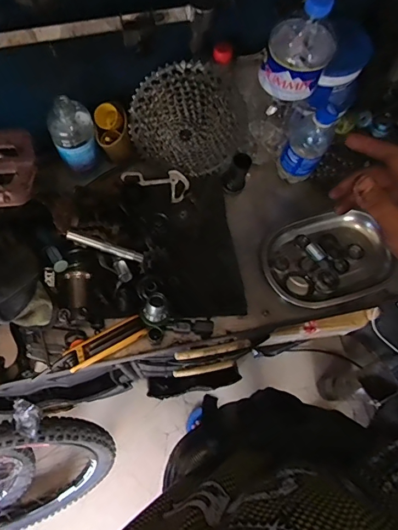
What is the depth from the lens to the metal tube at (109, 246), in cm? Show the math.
Opposite edges: (65, 234), (143, 259)
Actual size across the view ≈ 13.1 cm
Size in pixels = √((143 - 65)² + (259 - 234)²) = 82 px
Focal length ≈ 410 px
Depth = focal length × actual size / size in pixels = 410 × 13.1 / 82 = 65.5 cm
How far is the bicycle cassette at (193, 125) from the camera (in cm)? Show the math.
Opposite edges: (128, 131), (245, 132)
Actual size across the view ≈ 19.4 cm
Size in pixels = √((245 - 128)² + (132 - 131)²) = 117 px
Depth = focal length × actual size / size in pixels = 410 × 19.4 / 117 = 68.0 cm
